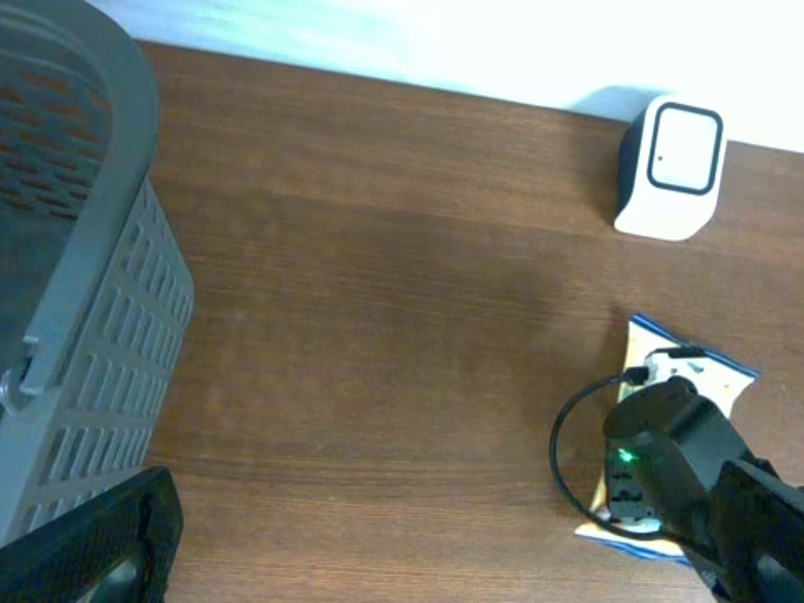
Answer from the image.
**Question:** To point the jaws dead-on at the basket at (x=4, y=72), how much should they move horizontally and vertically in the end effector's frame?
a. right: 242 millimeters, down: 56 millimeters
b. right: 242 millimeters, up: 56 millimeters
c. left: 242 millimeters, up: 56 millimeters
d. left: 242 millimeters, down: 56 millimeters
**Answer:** c. left: 242 millimeters, up: 56 millimeters

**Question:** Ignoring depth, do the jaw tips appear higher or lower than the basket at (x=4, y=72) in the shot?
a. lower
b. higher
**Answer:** a. lower

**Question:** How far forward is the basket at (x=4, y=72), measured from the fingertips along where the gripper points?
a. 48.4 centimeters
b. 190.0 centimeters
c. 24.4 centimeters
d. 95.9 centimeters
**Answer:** c. 24.4 centimeters

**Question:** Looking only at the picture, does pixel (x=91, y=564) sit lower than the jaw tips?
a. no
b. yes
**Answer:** b. yes

